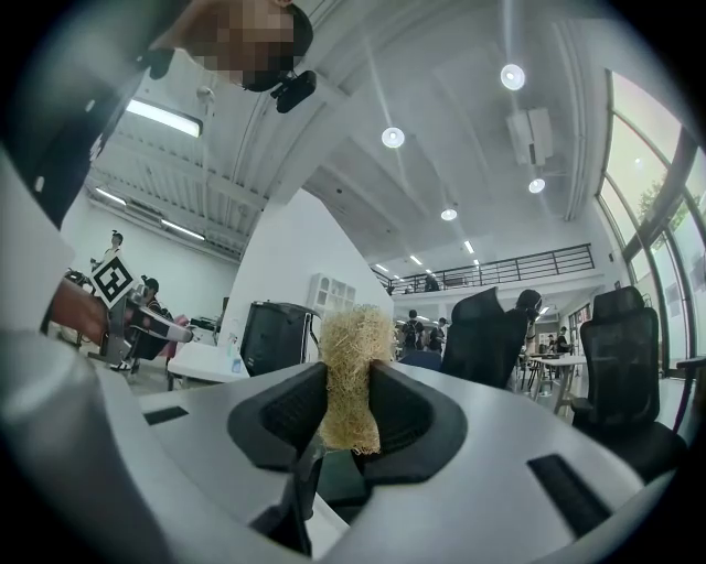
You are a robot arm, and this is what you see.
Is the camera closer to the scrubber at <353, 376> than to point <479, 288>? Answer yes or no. yes
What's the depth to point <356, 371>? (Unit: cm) 9.7 cm
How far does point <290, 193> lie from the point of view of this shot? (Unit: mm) 1907 mm
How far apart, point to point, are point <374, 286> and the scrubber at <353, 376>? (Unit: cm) 447.8 cm
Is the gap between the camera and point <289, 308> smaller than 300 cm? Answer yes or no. yes
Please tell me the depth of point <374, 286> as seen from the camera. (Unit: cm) 452.0 cm
